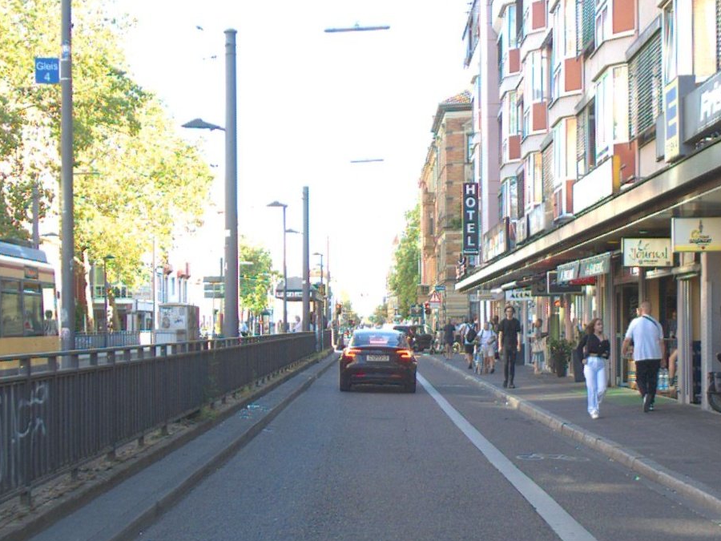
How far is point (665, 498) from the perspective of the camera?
41.2 feet

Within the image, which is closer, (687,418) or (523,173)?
(687,418)

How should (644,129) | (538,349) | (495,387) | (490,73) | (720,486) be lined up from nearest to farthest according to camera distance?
1. (720,486)
2. (644,129)
3. (495,387)
4. (538,349)
5. (490,73)

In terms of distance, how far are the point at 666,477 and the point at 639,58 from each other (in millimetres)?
13103

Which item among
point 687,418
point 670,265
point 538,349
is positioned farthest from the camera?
point 538,349

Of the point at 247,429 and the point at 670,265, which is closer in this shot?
the point at 247,429

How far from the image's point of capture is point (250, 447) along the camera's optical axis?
1657 centimetres

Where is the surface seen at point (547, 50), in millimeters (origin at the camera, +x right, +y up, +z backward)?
(5594, 6246, -38789)

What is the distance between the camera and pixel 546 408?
25524 millimetres

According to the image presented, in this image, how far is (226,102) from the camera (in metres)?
23.6

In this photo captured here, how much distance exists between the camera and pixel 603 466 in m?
15.8

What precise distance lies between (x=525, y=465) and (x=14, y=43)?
135 feet

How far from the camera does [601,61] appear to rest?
27973 millimetres

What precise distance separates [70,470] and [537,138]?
32139mm

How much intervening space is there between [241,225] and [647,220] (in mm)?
7271

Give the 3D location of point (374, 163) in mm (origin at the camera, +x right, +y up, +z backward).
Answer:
(657, 4796, -61637)

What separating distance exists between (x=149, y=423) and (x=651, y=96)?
14341 mm

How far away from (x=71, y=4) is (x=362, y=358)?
1980cm

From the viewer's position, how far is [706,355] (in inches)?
830

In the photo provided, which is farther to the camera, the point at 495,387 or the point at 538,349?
the point at 538,349

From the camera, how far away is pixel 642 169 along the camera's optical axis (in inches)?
1029

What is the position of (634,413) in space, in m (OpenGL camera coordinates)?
(4.84, -2.42, -22.71)

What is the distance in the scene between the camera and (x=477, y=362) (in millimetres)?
42421
